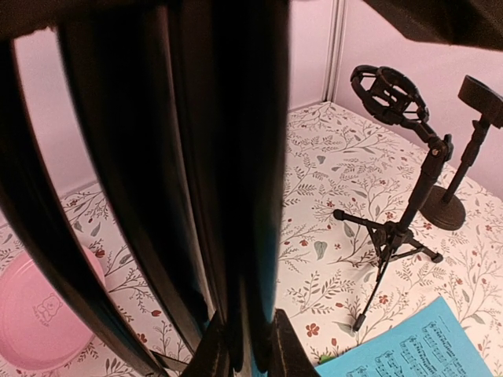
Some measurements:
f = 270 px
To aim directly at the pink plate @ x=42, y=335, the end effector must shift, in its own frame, down.
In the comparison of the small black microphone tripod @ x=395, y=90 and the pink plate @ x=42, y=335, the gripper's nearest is the small black microphone tripod.
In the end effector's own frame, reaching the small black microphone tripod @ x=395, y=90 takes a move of 0.146 m right, 0.073 m up and 0.187 m forward.
